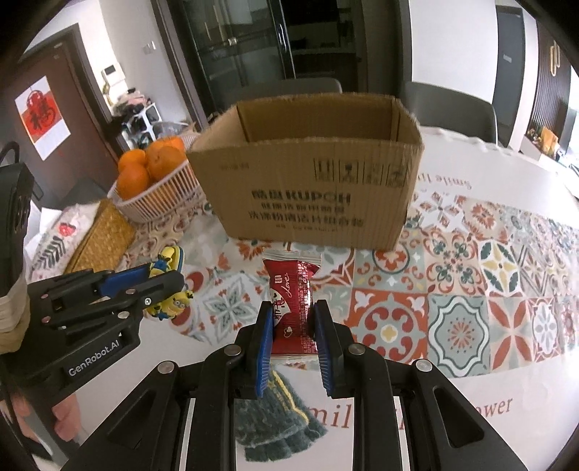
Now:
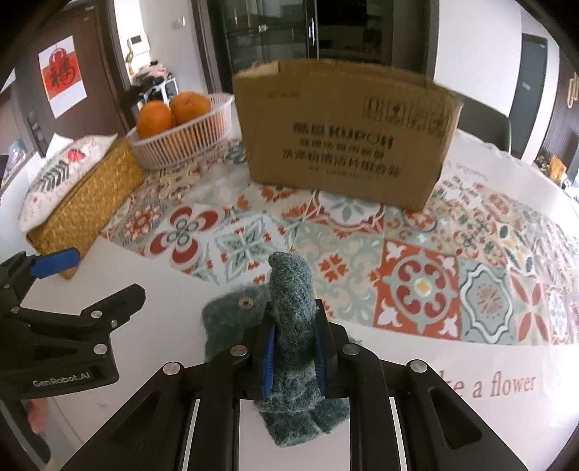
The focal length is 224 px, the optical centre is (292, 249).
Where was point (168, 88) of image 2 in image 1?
[149, 114]
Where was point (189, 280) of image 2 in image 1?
[187, 340]
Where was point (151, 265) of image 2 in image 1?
[155, 327]
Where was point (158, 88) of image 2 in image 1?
[139, 115]
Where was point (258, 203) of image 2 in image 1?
[237, 262]
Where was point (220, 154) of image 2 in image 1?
[199, 203]
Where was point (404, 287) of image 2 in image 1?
[370, 336]
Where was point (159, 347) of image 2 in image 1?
hidden
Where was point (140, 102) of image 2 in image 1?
[124, 131]
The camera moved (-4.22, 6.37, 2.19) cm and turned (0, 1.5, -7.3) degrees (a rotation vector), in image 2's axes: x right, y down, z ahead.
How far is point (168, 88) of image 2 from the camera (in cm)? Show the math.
In image 1: (149, 114)
Lens distortion: too large to triangulate
Estimated depth ≈ 121.7 cm
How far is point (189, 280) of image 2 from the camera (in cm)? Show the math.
In image 1: (187, 340)
Lens distortion: too large to triangulate
Estimated depth ≈ 21.3 cm
